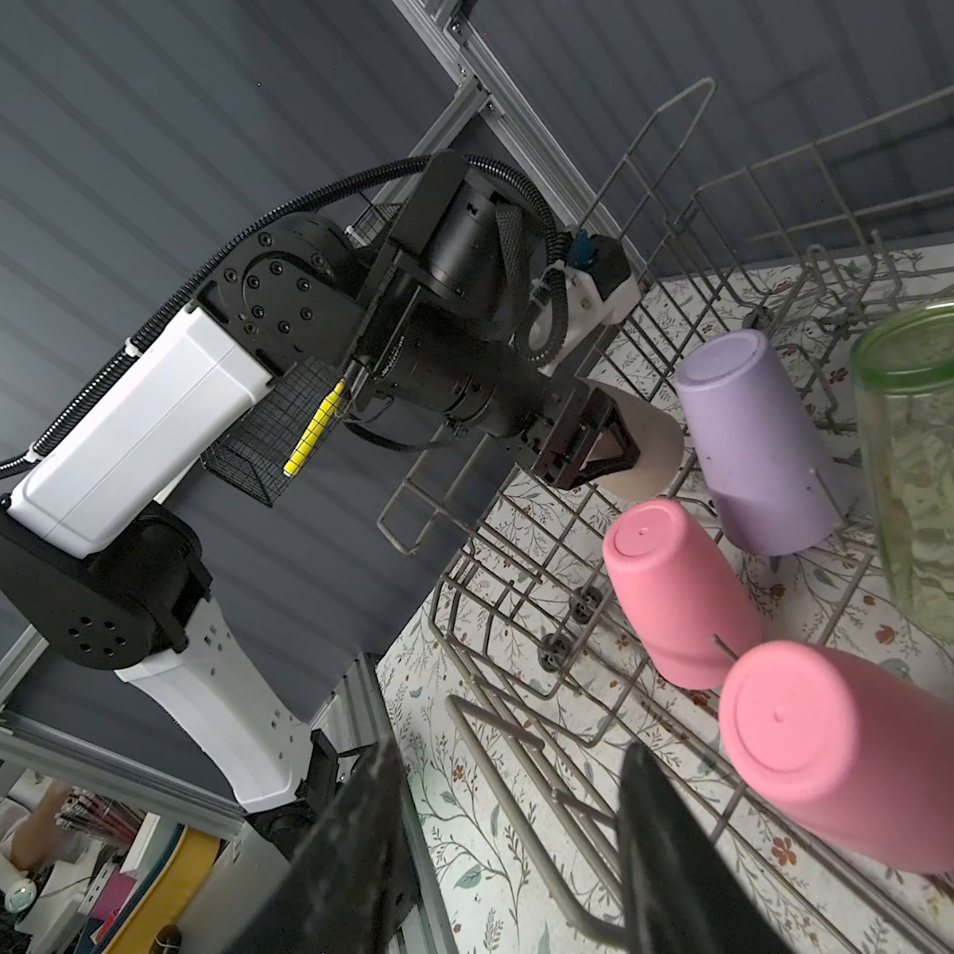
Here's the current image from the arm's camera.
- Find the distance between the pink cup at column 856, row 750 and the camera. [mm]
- 193 millimeters
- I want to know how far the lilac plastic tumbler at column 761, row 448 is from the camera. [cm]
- 32.5 centimeters
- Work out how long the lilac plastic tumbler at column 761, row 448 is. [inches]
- 5.5 inches
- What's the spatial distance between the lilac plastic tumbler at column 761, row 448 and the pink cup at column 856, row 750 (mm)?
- 171 millimeters
